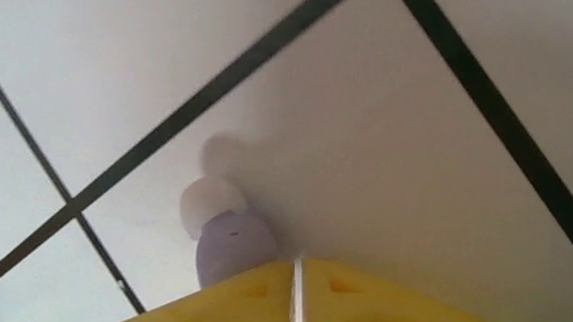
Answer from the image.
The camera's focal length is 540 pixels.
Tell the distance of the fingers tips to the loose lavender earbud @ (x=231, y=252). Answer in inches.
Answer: 0.5 in.
